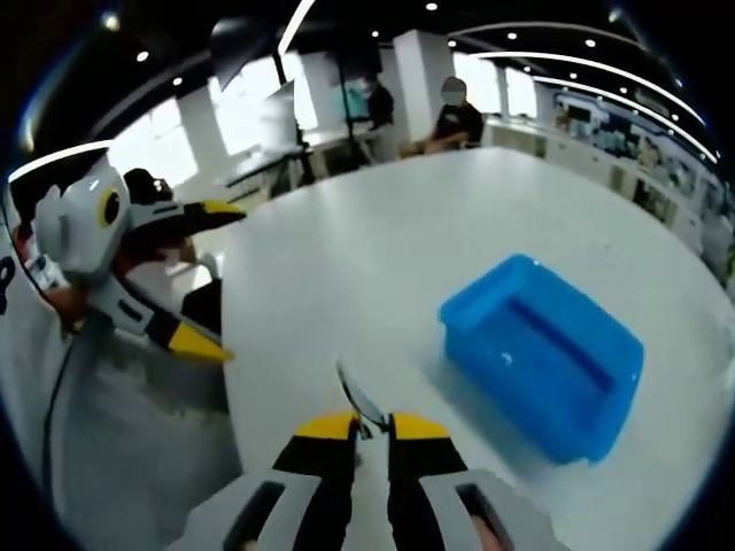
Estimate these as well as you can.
distance from point (308, 101) to point (561, 212) (metres)? ~4.156 m
Quick check: how far is point (440, 232) from point (532, 277) (metres)? ~0.184 m
Tell me the distance between point (192, 176) and point (357, 116). In metres, please. ~3.240 m
